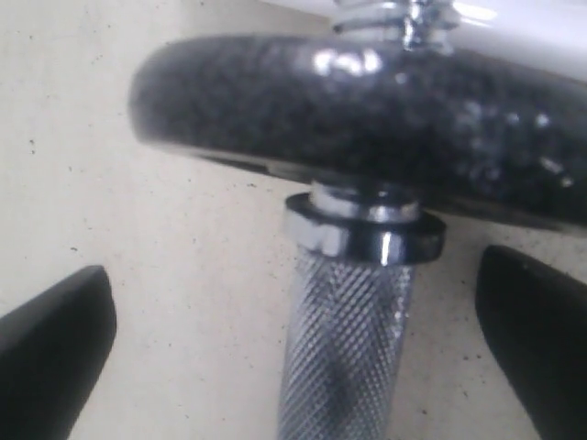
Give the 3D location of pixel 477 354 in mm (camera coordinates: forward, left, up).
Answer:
(134, -54, -45)

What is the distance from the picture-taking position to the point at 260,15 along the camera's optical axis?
152mm

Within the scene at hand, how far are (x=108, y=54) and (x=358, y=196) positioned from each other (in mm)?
153

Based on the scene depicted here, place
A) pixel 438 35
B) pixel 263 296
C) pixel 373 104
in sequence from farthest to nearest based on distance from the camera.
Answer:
pixel 263 296
pixel 438 35
pixel 373 104

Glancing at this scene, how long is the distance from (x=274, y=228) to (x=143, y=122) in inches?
3.96

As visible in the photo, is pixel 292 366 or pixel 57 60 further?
pixel 57 60

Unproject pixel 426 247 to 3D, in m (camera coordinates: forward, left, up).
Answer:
(0.082, -0.024, -0.009)

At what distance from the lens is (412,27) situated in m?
0.080

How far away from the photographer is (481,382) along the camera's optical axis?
0.134m

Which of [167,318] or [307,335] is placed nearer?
[307,335]

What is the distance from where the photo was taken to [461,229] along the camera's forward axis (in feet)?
0.430

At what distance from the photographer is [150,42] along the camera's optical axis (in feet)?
0.583

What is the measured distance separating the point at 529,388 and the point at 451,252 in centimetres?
4.9

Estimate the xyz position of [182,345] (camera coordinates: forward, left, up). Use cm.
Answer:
(19.4, 4.6, -6.2)

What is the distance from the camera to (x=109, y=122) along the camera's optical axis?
0.196 m

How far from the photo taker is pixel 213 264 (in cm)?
17.9

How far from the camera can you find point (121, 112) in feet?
0.628

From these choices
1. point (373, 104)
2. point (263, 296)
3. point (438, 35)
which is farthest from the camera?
point (263, 296)

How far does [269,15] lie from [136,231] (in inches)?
4.23

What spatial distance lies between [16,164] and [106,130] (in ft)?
0.241

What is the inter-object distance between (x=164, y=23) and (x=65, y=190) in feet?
0.321

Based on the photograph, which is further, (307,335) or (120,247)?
(120,247)

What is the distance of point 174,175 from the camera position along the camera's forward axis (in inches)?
7.17
